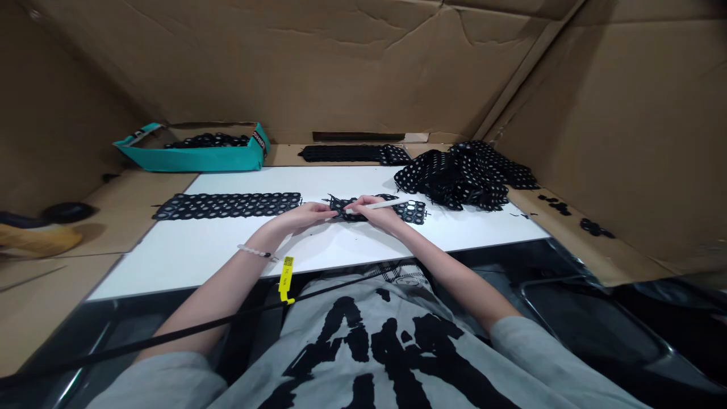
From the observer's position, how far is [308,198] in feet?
1.547

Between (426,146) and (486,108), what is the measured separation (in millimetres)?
258

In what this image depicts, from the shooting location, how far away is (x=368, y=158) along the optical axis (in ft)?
2.031

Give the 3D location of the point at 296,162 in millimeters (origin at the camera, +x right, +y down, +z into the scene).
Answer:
(-239, -172, 599)

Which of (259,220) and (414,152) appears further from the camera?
(414,152)

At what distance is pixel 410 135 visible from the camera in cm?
80.7

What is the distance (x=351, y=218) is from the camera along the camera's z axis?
1.367 feet

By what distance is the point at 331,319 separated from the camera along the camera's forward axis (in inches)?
13.60

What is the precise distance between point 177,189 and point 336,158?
1.378ft

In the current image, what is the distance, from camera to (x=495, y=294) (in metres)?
0.288

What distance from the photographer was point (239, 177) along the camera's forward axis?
522mm

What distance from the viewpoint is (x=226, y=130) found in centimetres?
56.6

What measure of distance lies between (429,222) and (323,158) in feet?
1.381

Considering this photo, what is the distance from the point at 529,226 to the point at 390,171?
419 millimetres

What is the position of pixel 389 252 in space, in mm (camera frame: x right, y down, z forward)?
(40, 133, 368)

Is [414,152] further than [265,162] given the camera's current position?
Yes

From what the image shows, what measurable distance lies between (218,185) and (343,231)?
38.3 centimetres

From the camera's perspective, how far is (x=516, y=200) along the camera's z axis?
53.4 centimetres

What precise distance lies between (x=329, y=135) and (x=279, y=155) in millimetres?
224

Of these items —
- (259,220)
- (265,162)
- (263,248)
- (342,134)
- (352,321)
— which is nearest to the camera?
(263,248)

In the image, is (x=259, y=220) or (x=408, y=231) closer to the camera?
(x=408, y=231)

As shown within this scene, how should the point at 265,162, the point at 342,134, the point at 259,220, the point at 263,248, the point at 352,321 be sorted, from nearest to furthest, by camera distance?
the point at 263,248 → the point at 352,321 → the point at 259,220 → the point at 265,162 → the point at 342,134

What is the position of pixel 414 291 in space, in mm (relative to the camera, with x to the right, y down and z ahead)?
(102, 273, 420)
